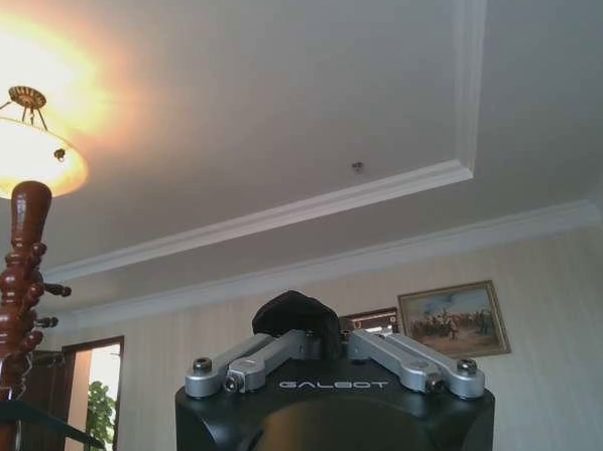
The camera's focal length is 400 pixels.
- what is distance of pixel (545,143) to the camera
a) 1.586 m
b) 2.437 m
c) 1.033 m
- b
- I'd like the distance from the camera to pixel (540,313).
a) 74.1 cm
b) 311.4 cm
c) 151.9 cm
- b
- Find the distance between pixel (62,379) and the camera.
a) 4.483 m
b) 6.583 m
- a
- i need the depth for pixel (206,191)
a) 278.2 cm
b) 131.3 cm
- a
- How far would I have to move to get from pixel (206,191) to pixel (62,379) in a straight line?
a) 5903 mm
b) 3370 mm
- b
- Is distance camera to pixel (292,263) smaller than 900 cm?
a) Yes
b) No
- a
